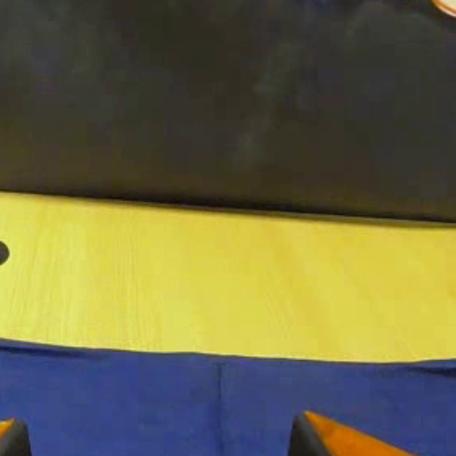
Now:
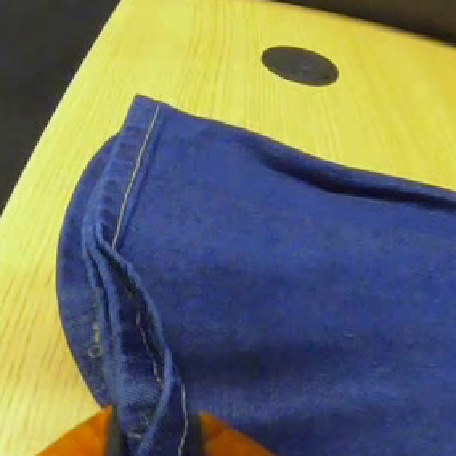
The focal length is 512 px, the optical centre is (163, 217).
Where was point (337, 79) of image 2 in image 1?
[7, 260]
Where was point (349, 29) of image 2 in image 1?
[44, 209]
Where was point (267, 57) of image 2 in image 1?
out of view
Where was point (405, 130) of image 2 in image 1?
[36, 294]
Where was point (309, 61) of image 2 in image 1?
out of view
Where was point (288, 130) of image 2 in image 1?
out of view
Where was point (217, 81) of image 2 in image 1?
out of view
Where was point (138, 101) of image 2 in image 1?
out of view
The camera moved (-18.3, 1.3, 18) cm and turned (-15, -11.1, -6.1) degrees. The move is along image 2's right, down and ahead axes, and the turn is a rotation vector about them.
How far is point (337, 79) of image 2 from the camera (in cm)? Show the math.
Same point in image 1: (7, 260)
Lens distortion: too large to triangulate
Depth by eye ~ 33.8 cm
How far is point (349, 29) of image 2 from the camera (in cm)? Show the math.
Same point in image 1: (44, 209)
Lens distortion: too large to triangulate
Depth by eye ~ 40.7 cm
